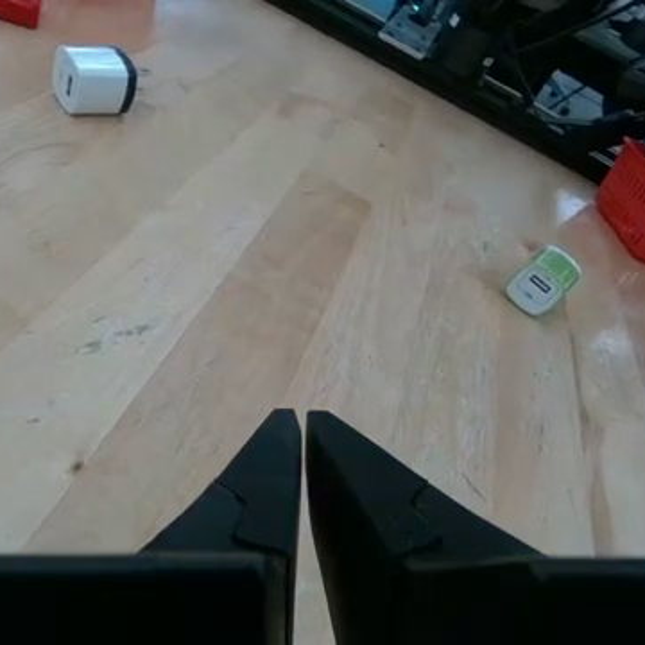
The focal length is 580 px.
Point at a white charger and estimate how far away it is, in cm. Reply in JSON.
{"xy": [95, 74], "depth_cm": 29.5}
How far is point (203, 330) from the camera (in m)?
0.235
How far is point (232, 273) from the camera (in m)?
0.266
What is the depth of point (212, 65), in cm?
41.9
